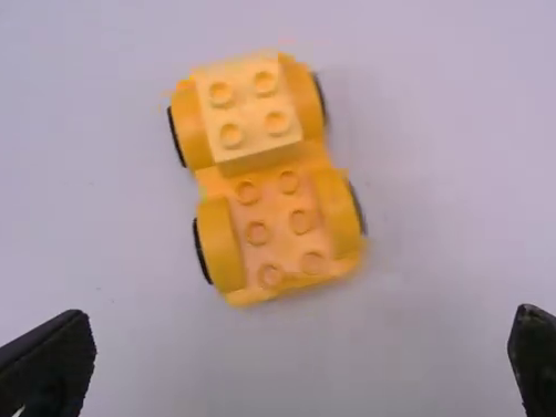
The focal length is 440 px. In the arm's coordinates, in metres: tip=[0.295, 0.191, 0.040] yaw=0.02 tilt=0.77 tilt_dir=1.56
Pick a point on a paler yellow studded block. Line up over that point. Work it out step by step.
Paler yellow studded block: pixel (248, 107)
Where the gripper would land: (295, 324)
Gap right in the image ≈ -0.017 m
Gap up in the image ≈ 0.073 m
Image right, in the arm's axes = (cos(yaw), sin(yaw)) = (cos(0.02), sin(0.02)) = (1.000, 0.020)
Image up, in the arm's axes = (-sin(yaw), cos(yaw)) = (-0.020, 1.000)
Move = gap right × image right + gap up × image up = -0.017 × (1.000, 0.020) + 0.073 × (-0.020, 1.000) = (-0.018, 0.073) m
New position = tip + move = (0.295, 0.191) + (-0.018, 0.073) = (0.277, 0.264) m
Distance to move = √((-0.018)² + 0.073²) = 0.075 m
Already lined up (within 0.02 m)? 0.075 ≥ 0.02, so no
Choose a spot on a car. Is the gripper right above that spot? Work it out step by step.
Car: pixel (274, 222)
Where the gripper would land: (295, 324)
Gap right in the image ≈ -0.008 m
Gap up in the image ≈ 0.036 m
Image right, in the arm's axes = (cos(yaw), sin(yaw)) = (cos(0.02), sin(0.02)) = (1.000, 0.020)
Image up, in the arm's axes = (-sin(yaw), cos(yaw)) = (-0.020, 1.000)
Move = gap right × image right + gap up × image up = -0.008 × (1.000, 0.020) + 0.036 × (-0.020, 1.000) = (-0.009, 0.036) m
New position = tip + move = (0.295, 0.191) + (-0.009, 0.036) = (0.286, 0.227) m
Distance to move = √((-0.009)² + 0.036²) = 0.037 m
Lined up (within 0.02 m)? 0.037 ≥ 0.02, so no
